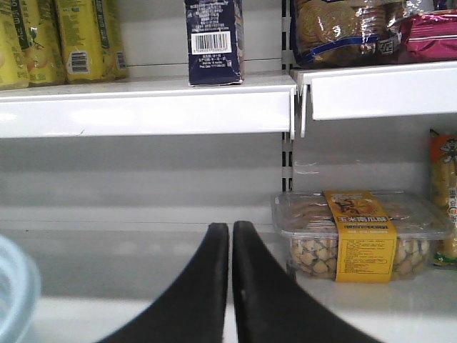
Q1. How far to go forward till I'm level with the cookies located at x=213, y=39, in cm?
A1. 18.5 centimetres

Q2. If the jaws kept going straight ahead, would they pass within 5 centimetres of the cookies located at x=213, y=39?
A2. no

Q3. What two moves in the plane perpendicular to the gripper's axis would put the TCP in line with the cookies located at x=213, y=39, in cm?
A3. left by 0.9 centimetres, up by 6.0 centimetres

